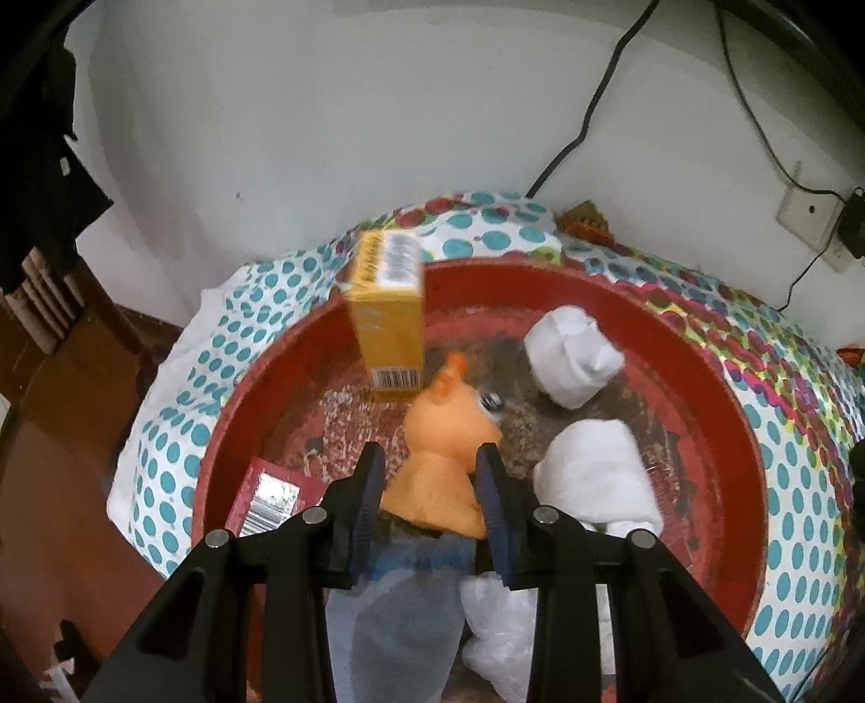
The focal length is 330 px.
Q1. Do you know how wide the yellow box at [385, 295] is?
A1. Somewhere near 31 millimetres.

